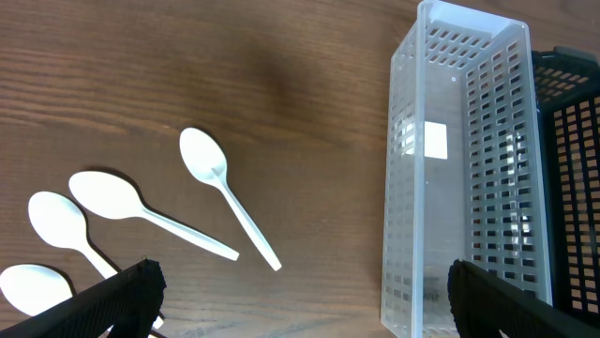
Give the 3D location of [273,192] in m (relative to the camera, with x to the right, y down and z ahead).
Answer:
(-0.031, 0.024, 0.326)

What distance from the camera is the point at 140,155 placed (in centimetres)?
30.7

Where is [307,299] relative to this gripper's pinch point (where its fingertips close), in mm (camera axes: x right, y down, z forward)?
(6, 99, 215)

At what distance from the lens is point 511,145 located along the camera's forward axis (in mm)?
317

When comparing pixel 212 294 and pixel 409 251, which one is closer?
pixel 409 251

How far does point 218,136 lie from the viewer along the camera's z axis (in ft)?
1.073

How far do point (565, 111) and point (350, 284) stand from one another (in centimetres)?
34.4

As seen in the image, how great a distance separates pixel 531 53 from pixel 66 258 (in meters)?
0.499

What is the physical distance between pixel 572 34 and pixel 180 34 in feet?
1.898

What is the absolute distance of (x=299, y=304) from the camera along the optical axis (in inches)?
12.12

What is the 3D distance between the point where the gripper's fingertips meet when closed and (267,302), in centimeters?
23.2

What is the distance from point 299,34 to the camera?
0.374 metres

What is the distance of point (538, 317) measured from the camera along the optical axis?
6.0 cm

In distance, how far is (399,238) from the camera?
29.5 centimetres

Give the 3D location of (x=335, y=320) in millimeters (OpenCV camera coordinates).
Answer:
(33, 155, 311)

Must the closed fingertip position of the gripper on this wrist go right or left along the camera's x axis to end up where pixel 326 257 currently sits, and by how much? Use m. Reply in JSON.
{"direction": "right", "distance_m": 0.026}

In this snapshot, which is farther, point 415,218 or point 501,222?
point 501,222

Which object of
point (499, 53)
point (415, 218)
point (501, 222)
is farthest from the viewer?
point (499, 53)

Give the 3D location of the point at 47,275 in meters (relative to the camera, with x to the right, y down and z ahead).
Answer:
(-0.229, 0.095, 0.270)

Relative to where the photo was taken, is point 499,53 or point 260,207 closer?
point 260,207

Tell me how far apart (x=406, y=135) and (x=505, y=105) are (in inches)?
4.90

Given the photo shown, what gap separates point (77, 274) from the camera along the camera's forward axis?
27.5 centimetres

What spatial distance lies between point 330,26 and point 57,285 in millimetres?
399

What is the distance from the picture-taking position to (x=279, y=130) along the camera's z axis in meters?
0.343

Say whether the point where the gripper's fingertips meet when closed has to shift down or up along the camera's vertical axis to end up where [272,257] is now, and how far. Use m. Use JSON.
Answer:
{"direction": "down", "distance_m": 0.056}

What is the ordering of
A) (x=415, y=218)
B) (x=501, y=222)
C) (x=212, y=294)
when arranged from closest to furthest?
(x=415, y=218), (x=212, y=294), (x=501, y=222)

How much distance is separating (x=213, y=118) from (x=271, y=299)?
0.197m
